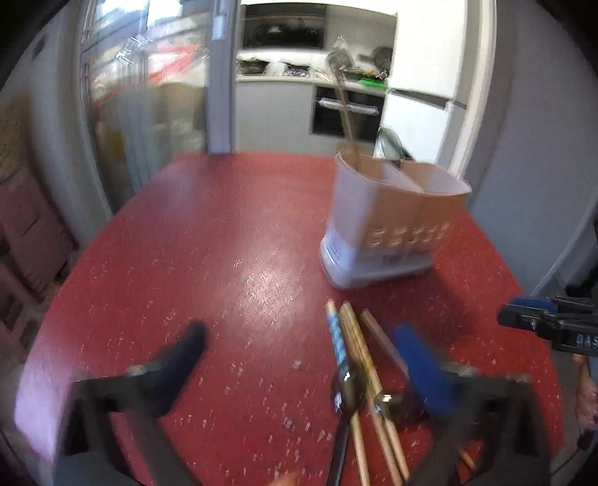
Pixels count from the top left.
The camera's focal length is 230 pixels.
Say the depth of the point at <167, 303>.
9.3 inches
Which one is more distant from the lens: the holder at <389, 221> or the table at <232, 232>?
the table
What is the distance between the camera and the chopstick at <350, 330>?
9.0 inches
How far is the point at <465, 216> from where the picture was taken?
17.8 inches
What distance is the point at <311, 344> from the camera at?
8.7 inches
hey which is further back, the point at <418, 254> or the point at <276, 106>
the point at <276, 106>
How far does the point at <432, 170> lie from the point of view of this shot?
10.0 inches
